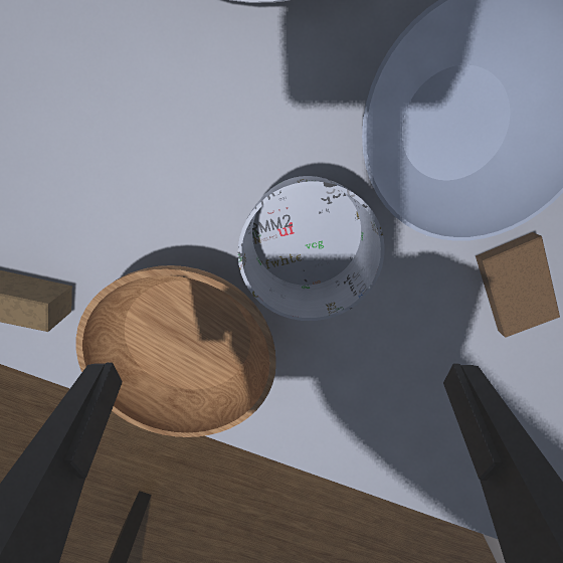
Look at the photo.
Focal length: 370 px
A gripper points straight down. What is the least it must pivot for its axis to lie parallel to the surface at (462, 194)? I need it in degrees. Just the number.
46
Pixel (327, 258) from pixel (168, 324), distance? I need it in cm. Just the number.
9.5
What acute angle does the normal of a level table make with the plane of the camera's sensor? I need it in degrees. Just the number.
67
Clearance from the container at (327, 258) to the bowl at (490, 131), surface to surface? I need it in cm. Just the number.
0.6
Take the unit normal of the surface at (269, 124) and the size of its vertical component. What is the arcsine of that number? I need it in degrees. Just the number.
90
